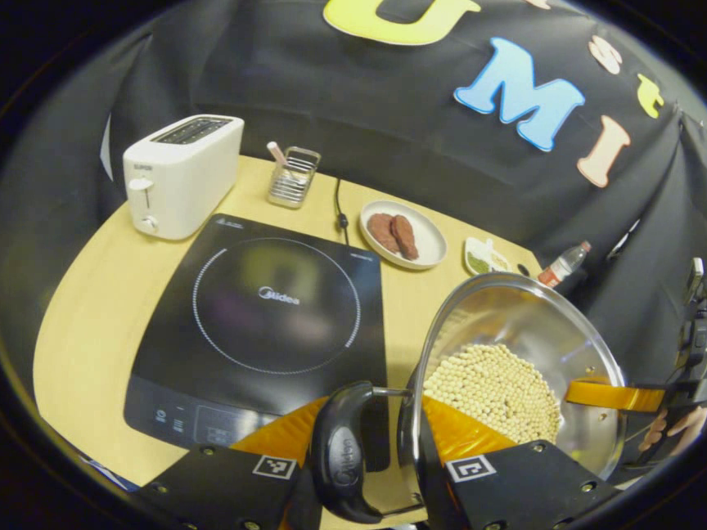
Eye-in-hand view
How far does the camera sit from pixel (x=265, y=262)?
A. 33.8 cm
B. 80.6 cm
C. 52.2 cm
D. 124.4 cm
A.
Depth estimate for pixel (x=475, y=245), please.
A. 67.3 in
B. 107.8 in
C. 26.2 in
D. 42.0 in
C.
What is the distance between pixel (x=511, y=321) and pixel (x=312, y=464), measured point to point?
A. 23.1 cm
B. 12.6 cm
A.
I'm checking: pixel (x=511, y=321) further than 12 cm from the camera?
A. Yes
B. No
A.
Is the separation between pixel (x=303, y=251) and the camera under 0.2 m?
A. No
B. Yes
A.
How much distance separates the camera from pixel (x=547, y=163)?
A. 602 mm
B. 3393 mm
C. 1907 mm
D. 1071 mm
A.
